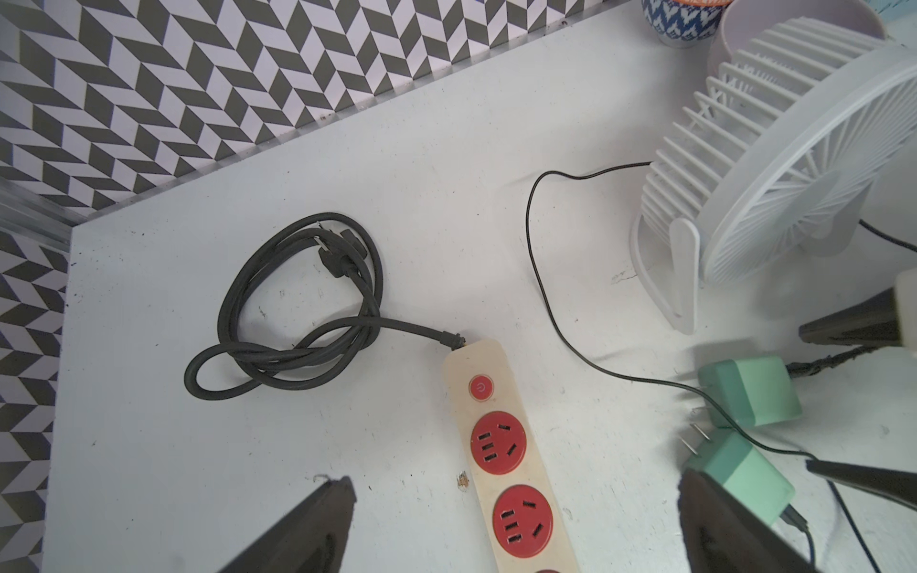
With a gradient filter shading the lower part of the frame, which of the round red power button at column 482, row 385 or the cream power strip at column 530, row 542 receives heavier shading?
=> the cream power strip
Would a person facing the camera see the cream power strip at column 530, row 542 to the left of the mint-green plug adapter at column 750, row 387?
=> no
Suppose the picture were reflected as in a mirror. Where would the gripper sit relative to the mint-green plug adapter at column 750, row 387, right or left?
=> right
